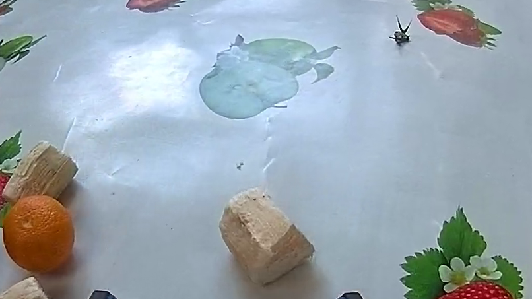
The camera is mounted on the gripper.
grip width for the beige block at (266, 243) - 25 millimetres.
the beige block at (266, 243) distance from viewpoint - 141 millimetres.
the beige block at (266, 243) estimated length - 35 millimetres.
